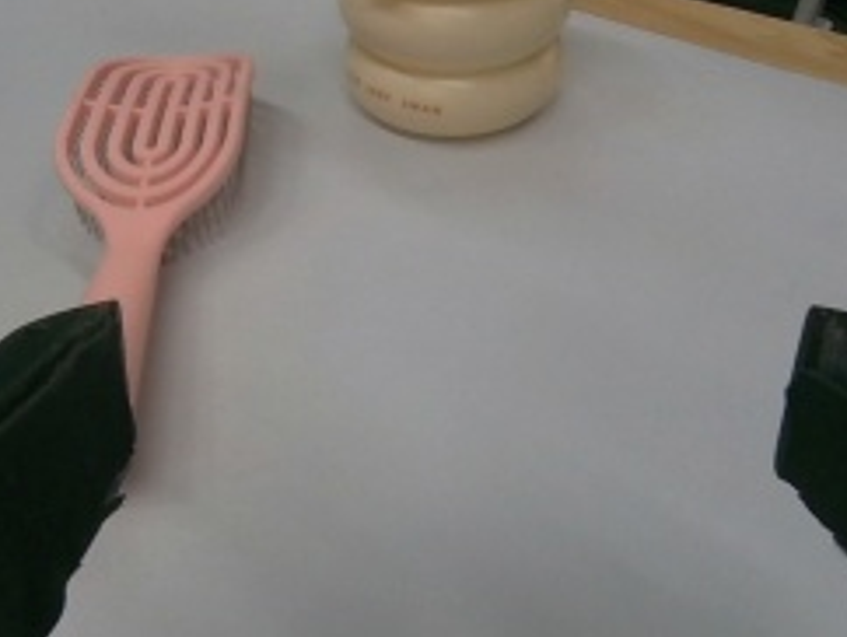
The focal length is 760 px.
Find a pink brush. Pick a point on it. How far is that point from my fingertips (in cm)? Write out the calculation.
Where the fingertips would meet: at (437, 344), depth ~ 11.2 cm
Pink brush: at (159, 113), depth ~ 31.4 cm
Ahead = object depth - fingertip depth = 31.4 - 11.2 = 20.2 cm
Right of the fingertips ~ -9.9 cm
Down from the fingertips ~ -8.4 cm
Straight-line distance = sqrt(ahead**2 + right**2 + down**2) = sqrt(20.2**2 + (-9.9)**2 + (-8.4)**2) = 24.0 cm
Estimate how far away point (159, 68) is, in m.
0.342
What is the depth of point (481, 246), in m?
0.292
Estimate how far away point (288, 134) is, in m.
0.350
